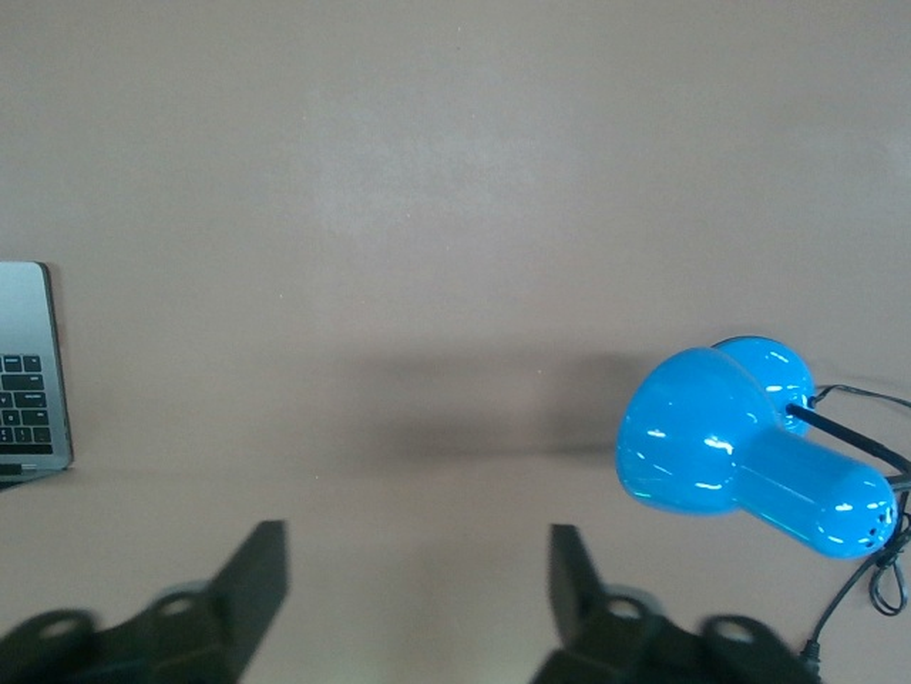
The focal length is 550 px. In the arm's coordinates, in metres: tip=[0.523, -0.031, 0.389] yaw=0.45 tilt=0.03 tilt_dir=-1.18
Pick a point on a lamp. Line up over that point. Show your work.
Lamp: pixel (740, 455)
Where the gripper would land: (445, 346)
Offset right in the picture: about 0.177 m
Offset up in the picture: about -0.031 m
Picture right, in the arm's axes = (cos(yaw), sin(yaw)) = (cos(0.45), sin(0.45)) = (0.900, 0.435)
Picture up, in the arm's axes = (-sin(yaw), cos(yaw)) = (-0.435, 0.900)
Move = offset right * picture right + offset up * picture up = 0.177 * (0.900, 0.435) + (-0.031) * (-0.435, 0.900) = (0.173, 0.049) m
Target = tip + move = (0.523, -0.031) + (0.173, 0.049) = (0.696, 0.018) m
Length of the move = sqrt(0.173^2 + 0.049^2) = 0.180 m
Already lined up (within 0.02 m)? 0.180 >= 0.02, so no
